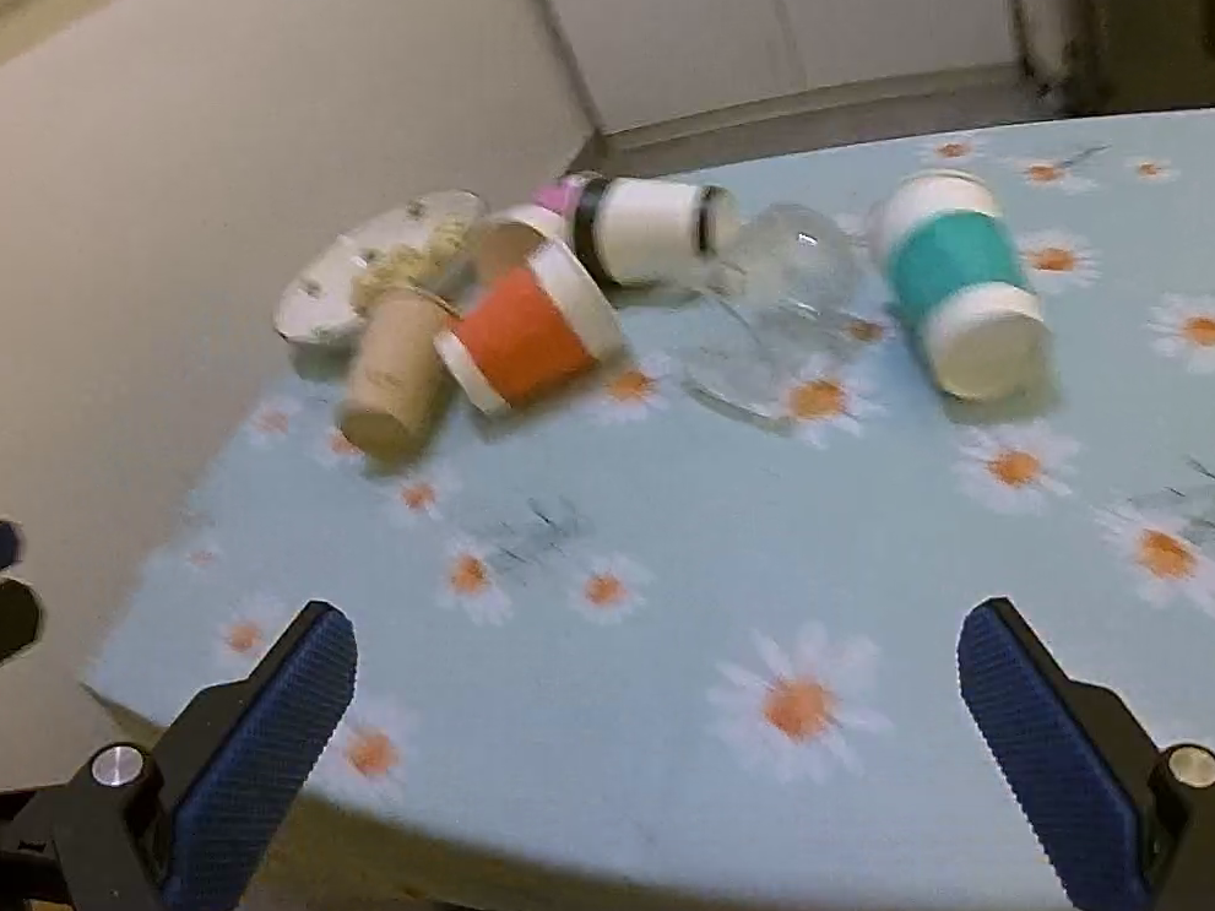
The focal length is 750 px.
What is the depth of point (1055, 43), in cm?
119.1
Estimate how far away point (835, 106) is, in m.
1.592
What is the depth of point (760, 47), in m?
1.531
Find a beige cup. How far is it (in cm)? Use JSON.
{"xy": [399, 378], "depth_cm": 41.6}
